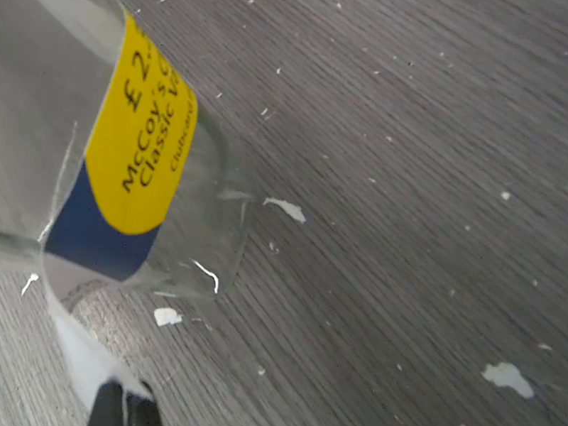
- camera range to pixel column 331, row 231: 18 cm.
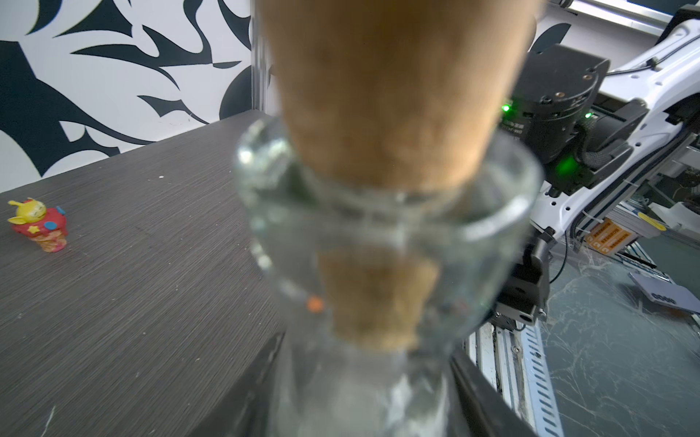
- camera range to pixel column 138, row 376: 26 cm.
